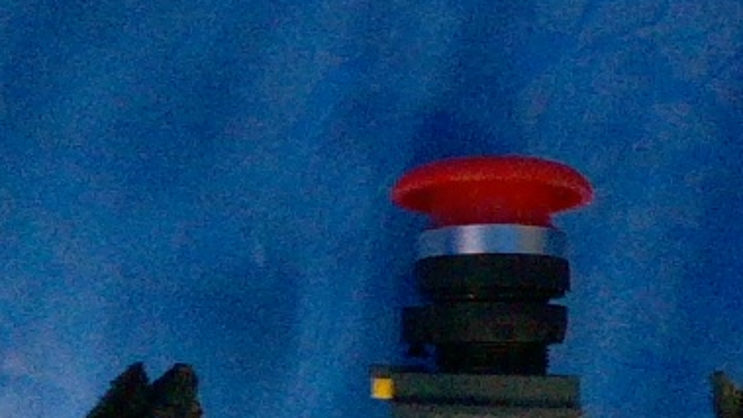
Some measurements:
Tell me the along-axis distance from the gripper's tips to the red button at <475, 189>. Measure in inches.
That'd be 2.4 inches.
